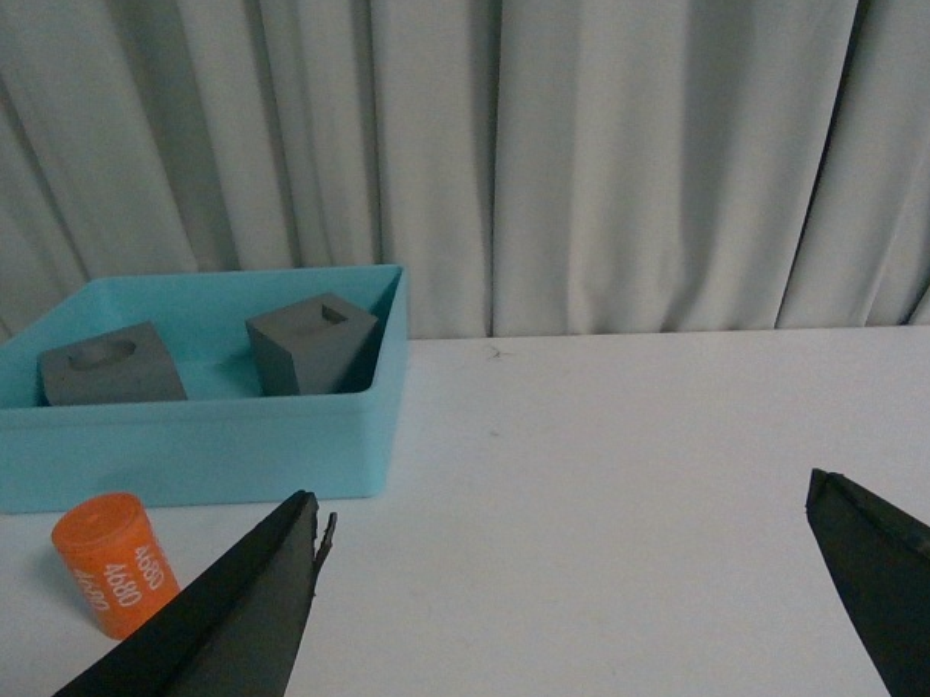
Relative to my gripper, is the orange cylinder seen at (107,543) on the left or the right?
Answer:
left
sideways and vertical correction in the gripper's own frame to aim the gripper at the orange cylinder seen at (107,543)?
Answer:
left: 23.1 centimetres; down: 19.9 centimetres
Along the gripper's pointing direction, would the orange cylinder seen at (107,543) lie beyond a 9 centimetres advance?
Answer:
yes
